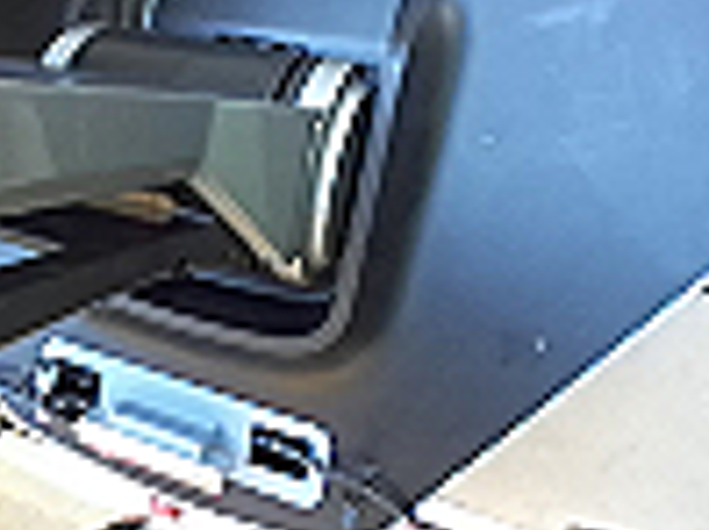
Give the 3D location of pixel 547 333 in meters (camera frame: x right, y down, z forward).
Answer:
(0.102, 0.036, 0.366)

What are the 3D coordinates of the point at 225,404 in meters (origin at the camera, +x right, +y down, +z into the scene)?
(-0.084, 0.091, 0.416)

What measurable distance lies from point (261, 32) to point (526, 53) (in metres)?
0.152

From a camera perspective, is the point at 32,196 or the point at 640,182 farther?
the point at 640,182

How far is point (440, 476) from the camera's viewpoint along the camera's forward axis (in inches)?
15.45

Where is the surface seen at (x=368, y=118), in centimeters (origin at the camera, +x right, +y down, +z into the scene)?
(0.7, -7.9, 35.0)

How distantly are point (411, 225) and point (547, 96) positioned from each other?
0.096m

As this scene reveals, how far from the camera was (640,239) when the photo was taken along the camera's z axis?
0.353 meters

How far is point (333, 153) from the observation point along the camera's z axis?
324 millimetres

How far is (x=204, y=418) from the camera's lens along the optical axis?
43.0 cm

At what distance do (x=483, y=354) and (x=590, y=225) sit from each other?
0.291 feet

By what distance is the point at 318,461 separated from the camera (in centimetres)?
40.6

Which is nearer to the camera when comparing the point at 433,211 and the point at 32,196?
the point at 32,196

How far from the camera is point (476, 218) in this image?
364 millimetres

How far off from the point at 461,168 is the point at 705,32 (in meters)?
0.130

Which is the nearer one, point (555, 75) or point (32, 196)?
point (32, 196)

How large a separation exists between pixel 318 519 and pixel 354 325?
0.442ft

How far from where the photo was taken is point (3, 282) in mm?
183

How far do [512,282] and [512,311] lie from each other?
16mm

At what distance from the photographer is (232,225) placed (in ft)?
0.923

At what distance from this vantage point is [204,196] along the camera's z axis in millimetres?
257
